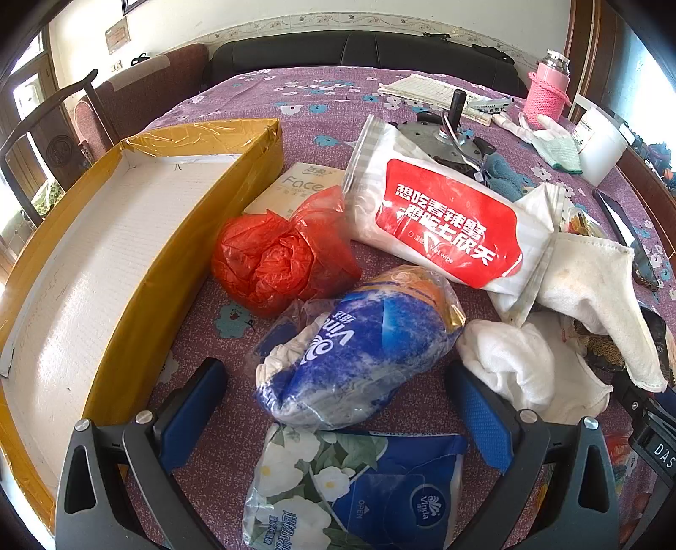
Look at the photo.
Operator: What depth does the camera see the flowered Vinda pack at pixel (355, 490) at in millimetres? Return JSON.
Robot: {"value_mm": 64}
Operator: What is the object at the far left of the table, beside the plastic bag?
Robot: It is a shallow, white-lined box with shiny yellow-brown tape around its edges.
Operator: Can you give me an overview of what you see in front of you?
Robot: I see a cluttered table with several packages, a crumpled plastic bag, white gloves and a shallow box edged in yellow-brown tape. My gripper's two dark jaws are open in the foreground. Farther back there are a bottle, a white container and a dark seat along the wall.
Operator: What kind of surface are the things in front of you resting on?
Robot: They are on a table covered with a purple flower-patterned cloth.
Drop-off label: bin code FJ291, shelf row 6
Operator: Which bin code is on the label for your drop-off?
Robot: Bin code FJ291
